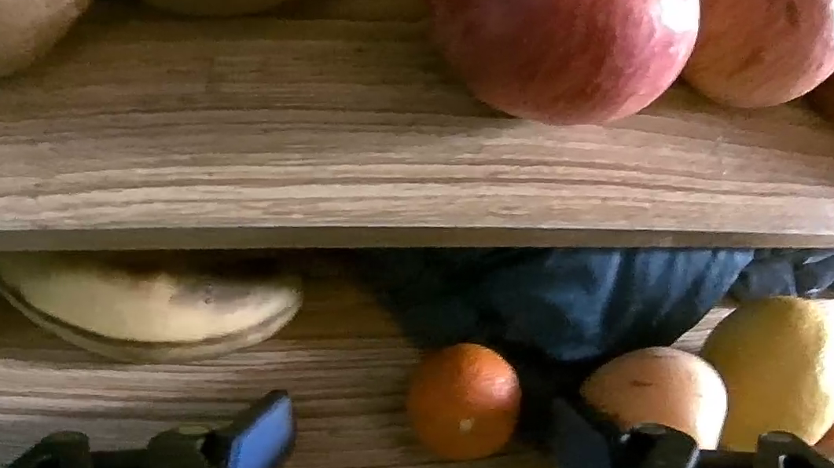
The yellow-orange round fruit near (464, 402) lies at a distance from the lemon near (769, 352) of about 0.10 meters.
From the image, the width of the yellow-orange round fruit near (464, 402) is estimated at 0.03 meters.
